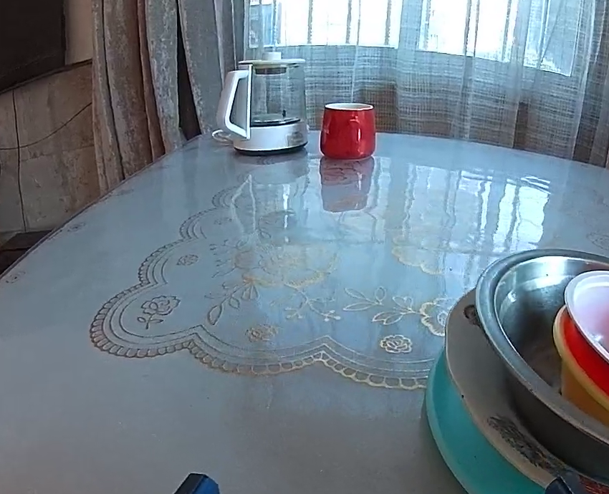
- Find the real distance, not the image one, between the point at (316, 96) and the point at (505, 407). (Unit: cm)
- Roughly 110.8 centimeters.
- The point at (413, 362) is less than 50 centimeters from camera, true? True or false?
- True
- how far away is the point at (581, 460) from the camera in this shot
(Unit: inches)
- About 5.3 inches from the camera.
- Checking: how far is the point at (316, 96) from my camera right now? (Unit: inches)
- 45.8 inches, roughly.
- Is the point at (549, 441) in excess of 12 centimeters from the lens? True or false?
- True
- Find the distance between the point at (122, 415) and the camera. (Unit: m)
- Roughly 0.237 meters from the viewpoint.
